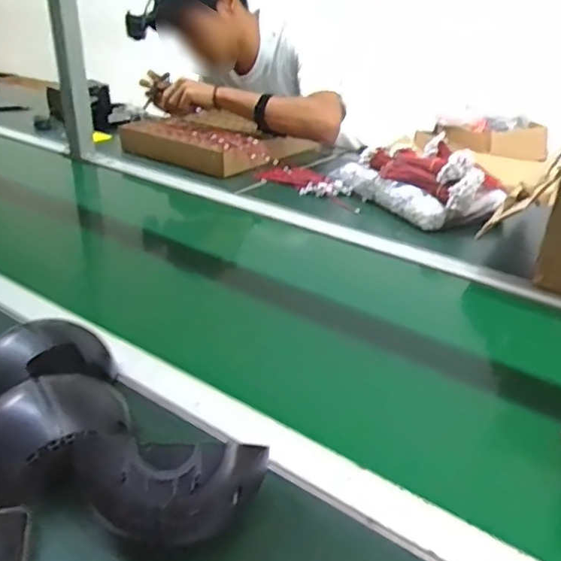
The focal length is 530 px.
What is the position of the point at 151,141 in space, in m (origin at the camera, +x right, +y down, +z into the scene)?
(-0.281, -0.304, 1.159)

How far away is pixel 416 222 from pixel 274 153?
0.395m

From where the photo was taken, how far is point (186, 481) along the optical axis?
1.091 ft

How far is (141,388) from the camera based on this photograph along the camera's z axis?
19.69 inches

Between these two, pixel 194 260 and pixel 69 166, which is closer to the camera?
pixel 69 166

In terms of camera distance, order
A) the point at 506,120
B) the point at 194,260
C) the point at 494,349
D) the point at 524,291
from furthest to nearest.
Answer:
1. the point at 506,120
2. the point at 194,260
3. the point at 494,349
4. the point at 524,291

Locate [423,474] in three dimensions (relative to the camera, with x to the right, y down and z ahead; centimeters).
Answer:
(20.2, 27.4, 76.0)

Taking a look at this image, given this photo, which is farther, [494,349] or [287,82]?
[287,82]

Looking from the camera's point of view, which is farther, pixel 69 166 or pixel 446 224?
pixel 69 166

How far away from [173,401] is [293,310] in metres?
0.385

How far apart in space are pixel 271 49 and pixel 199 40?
171 millimetres

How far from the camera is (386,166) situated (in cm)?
97.6

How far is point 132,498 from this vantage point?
1.067 ft

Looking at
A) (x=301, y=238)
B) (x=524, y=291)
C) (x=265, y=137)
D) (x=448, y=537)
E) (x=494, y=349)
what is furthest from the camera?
(x=301, y=238)

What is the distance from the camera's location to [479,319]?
2.689ft

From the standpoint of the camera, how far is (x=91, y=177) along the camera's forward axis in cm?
119.6

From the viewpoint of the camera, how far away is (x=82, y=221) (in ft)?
4.025

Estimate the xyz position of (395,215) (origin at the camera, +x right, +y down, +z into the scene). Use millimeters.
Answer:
(205, -115, 954)

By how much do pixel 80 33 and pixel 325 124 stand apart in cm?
54.0

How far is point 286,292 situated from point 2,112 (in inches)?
33.26

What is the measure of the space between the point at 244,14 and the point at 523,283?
0.896 metres

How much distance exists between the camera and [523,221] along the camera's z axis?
1.073 meters

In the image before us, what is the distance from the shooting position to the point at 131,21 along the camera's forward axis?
47.80 inches
